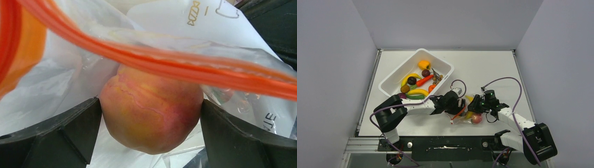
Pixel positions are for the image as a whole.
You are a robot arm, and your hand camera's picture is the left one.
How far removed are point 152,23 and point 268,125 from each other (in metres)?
0.106

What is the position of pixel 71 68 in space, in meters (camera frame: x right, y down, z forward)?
(-0.059, -0.012, 0.145)

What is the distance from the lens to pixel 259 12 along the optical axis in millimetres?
103

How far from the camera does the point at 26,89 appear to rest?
0.444ft

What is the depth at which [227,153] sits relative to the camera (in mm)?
88

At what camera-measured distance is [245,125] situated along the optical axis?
89mm

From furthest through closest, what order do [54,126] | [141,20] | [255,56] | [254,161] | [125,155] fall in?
[125,155] → [141,20] → [255,56] → [54,126] → [254,161]

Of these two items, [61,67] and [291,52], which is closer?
[291,52]

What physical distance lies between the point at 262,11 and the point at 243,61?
0.100 ft

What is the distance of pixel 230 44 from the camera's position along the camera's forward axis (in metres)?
0.113

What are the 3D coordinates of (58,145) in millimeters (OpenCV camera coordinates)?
(-42, 28, 88)

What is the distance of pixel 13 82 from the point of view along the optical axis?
0.430ft

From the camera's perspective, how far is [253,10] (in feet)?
0.348

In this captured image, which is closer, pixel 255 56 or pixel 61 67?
pixel 255 56

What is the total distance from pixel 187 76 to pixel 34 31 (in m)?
0.109

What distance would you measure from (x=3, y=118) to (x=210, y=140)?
143 mm

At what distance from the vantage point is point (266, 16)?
0.337 ft

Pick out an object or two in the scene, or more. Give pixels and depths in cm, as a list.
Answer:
- peach [151,117]: 11.5 cm
- orange zip strip [177,63]: 11.9 cm
